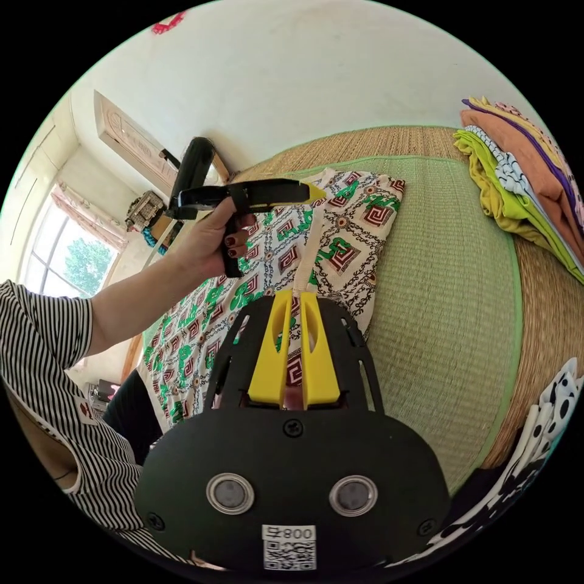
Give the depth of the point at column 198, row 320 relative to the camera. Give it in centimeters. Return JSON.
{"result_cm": 30.8}
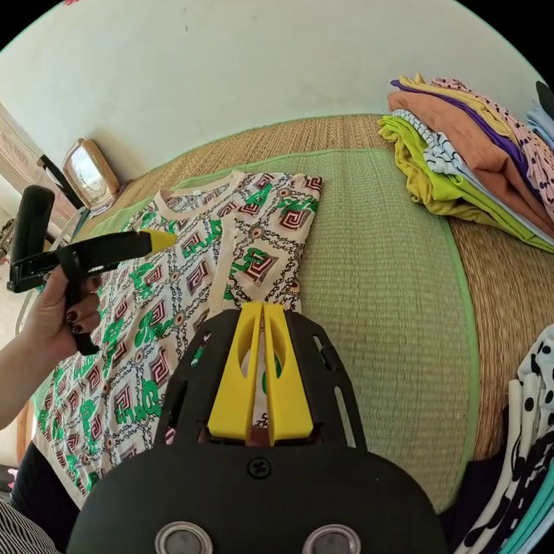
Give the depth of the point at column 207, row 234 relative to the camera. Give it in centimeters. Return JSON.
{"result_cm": 28.9}
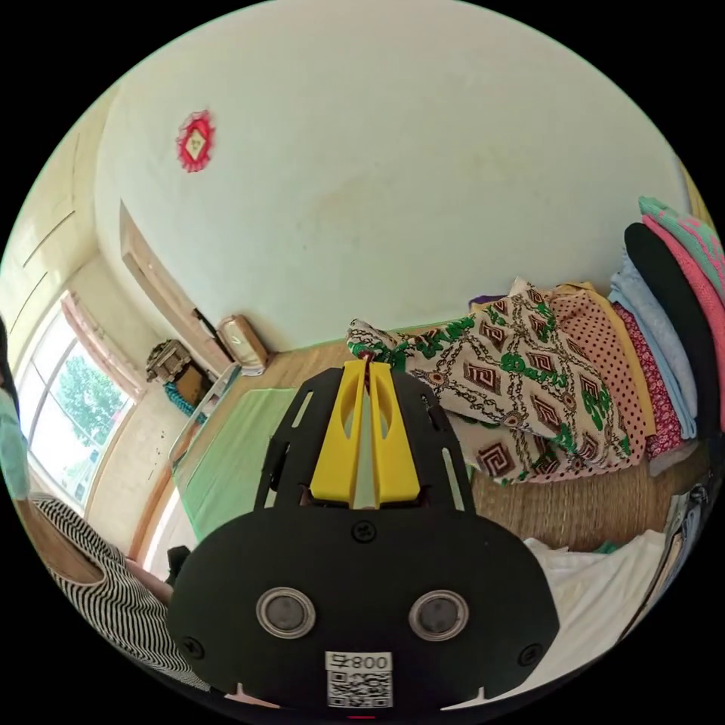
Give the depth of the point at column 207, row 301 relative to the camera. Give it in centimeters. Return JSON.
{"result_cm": 104.7}
